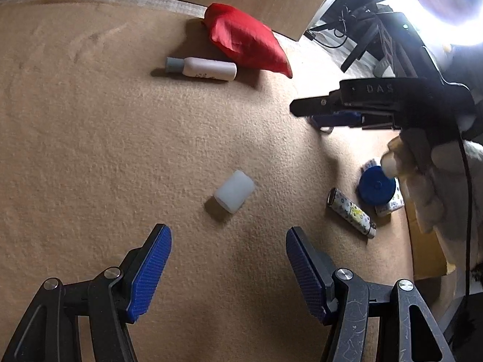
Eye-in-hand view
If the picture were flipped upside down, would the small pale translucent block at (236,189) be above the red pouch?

yes

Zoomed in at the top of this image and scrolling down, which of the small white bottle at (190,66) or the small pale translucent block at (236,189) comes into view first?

the small white bottle

